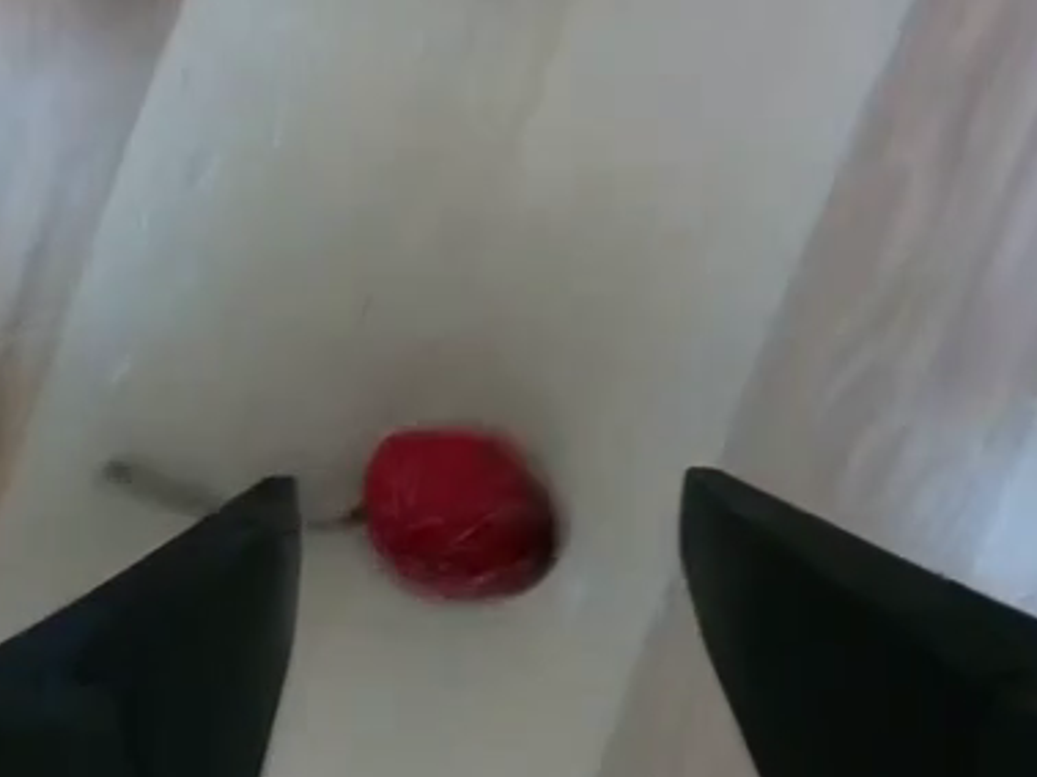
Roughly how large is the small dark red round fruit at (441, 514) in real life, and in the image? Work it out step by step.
Physical span ≈ 2.3 cm
Opposite edges: (366, 514), (555, 514)
Span in pixels = 555 - 366 = 189 px
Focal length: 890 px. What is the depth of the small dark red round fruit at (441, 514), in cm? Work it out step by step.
Distance from the camera = focal length * physical span / span in pixels = 890 * 2.3 / 189 = 10.8 cm
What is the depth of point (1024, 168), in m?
0.127
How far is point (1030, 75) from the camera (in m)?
0.125
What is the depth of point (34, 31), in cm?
10.3
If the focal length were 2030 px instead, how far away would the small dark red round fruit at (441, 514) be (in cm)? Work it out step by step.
Distance from the camera = focal length * physical span / span in pixels = 2030 * 2.3 / 189 = 24.7 cm
